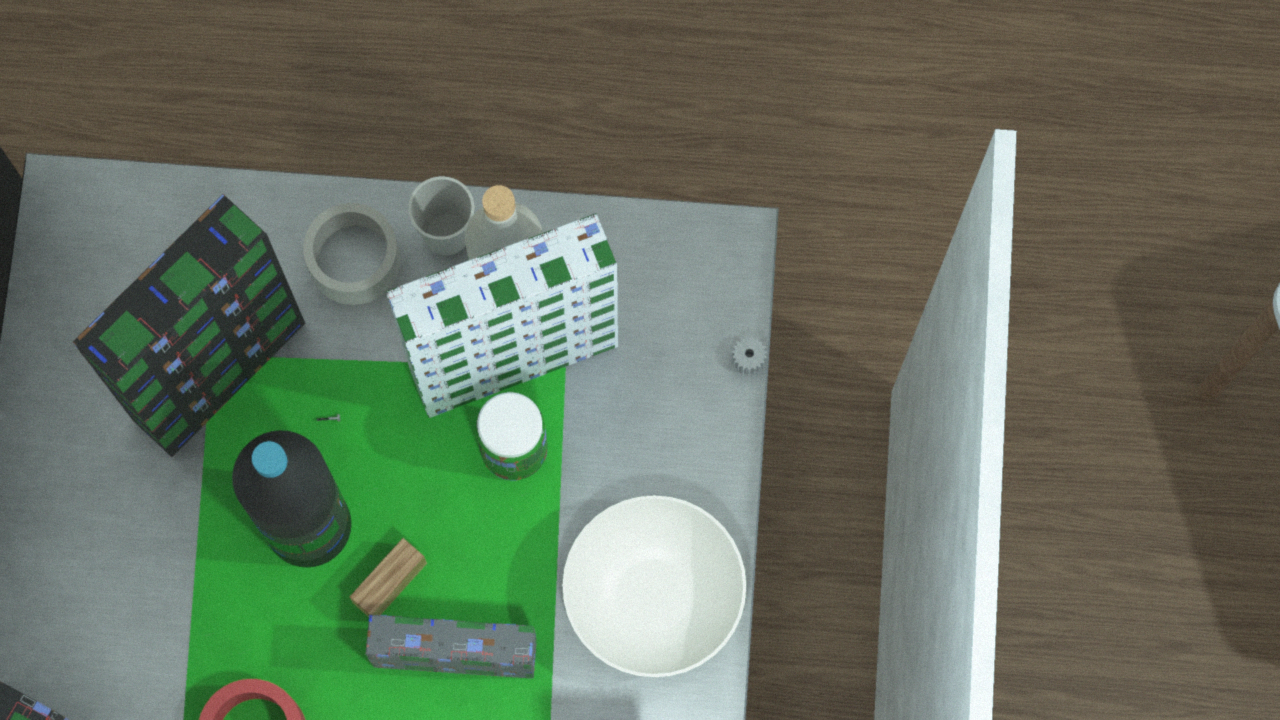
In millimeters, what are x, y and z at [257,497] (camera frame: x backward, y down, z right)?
(-2455, 126, -352)

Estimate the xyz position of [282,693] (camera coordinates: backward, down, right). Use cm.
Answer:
(-262.0, 32.7, -35.1)

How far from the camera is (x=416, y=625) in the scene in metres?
2.60

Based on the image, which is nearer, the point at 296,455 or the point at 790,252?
the point at 296,455

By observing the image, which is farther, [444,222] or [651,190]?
[651,190]

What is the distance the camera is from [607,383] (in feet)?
9.03

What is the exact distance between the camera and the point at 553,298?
2501mm

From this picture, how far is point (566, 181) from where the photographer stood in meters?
3.63

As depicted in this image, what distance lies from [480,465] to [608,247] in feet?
1.16

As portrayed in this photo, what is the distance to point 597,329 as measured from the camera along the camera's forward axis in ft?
8.74

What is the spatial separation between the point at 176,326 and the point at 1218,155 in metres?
1.72

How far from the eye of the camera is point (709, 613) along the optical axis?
2.68 metres

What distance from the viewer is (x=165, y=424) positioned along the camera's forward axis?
2633mm

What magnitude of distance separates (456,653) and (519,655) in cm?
6.1

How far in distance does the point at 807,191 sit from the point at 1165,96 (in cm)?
51.2

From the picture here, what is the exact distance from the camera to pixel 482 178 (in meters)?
3.63

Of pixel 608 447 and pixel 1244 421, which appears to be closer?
pixel 608 447
